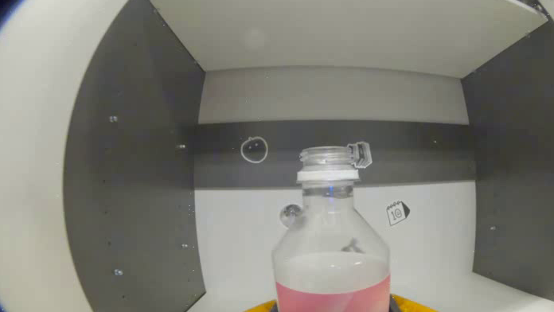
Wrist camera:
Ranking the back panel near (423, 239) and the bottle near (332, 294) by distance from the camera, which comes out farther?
I think the back panel.
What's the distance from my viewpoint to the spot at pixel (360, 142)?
The depth is 40.3 centimeters.
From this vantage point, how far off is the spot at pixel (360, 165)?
The spot at pixel (360, 165) sits about 39.6 centimeters away.
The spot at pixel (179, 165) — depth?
About 35.9 centimeters from the camera.
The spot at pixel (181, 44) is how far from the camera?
The spot at pixel (181, 44) sits about 33.5 centimeters away.
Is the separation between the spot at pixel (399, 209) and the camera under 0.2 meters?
No.
